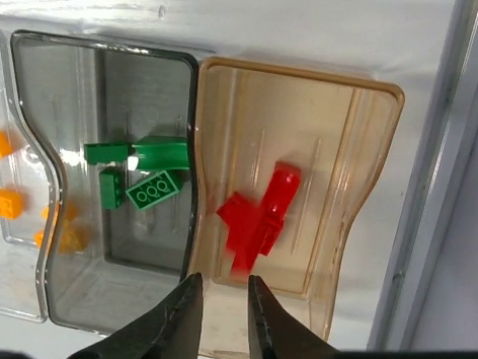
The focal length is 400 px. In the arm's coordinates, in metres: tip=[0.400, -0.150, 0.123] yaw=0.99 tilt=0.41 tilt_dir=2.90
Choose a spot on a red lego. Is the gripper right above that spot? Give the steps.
Red lego: pixel (255, 225)
Spot straight below the gripper: (256, 183)
Offset right in the picture ≈ 0.001 m
Offset up in the picture ≈ -0.023 m
Picture right, in the arm's axes = (cos(yaw), sin(yaw)) = (cos(0.99), sin(0.99)) = (0.549, 0.836)
Picture up, in the arm's axes = (-sin(yaw), cos(yaw)) = (-0.836, 0.549)
Move = offset right · picture right + offset up · picture up = 0.001 · (0.549, 0.836) + (-0.023) · (-0.836, 0.549) = (0.020, -0.012) m
New position = tip + move = (0.400, -0.150) + (0.020, -0.012) = (0.420, -0.162) m
Length of the move = √(0.020² + (-0.012)²) = 0.023 m
Lined up (within 0.02 m)? 0.023 ≥ 0.02, so no
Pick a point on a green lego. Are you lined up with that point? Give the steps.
Green lego: pixel (156, 188)
Spot straight below the gripper: (256, 183)
Offset right in the picture ≈ -0.060 m
Offset up in the picture ≈ -0.003 m
Picture right, in the arm's axes = (cos(yaw), sin(yaw)) = (cos(0.99), sin(0.99)) = (0.549, 0.836)
Picture up, in the arm's axes = (-sin(yaw), cos(yaw)) = (-0.836, 0.549)
Move = offset right · picture right + offset up · picture up = -0.060 · (0.549, 0.836) + (-0.003) · (-0.836, 0.549) = (-0.030, -0.052) m
New position = tip + move = (0.400, -0.150) + (-0.030, -0.052) = (0.370, -0.202) m
Length of the move = √((-0.030)² + (-0.052)²) = 0.060 m
Lined up (within 0.02 m)? 0.060 ≥ 0.02, so no
